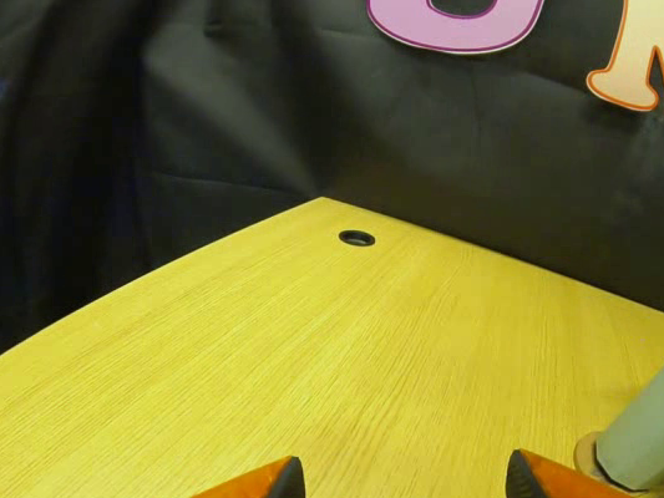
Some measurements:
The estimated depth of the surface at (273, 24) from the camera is 57.9cm.
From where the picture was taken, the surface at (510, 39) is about 47.5cm away.
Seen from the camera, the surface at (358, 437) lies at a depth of 25.6cm.
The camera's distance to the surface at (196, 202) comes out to 71.8cm.
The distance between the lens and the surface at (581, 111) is 47.9cm.
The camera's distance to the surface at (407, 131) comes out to 61.0cm.
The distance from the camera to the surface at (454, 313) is 43.6cm.
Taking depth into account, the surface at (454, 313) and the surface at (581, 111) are 39.7cm apart.
